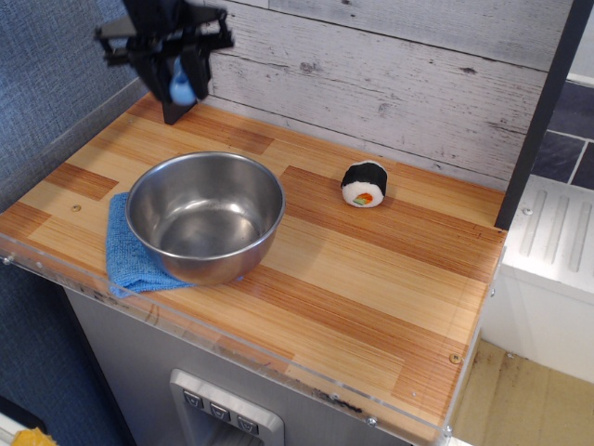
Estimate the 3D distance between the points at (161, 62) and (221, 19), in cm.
7.2
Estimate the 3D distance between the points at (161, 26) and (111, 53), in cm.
5.5
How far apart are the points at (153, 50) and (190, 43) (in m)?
0.032
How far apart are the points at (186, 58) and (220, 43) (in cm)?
2.8
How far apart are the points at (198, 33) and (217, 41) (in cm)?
1.5
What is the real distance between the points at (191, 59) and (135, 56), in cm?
4.2
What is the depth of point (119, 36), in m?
0.409
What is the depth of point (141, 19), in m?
0.395
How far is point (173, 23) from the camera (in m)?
0.400
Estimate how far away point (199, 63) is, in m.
0.422
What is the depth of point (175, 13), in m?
0.409
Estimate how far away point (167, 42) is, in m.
0.425
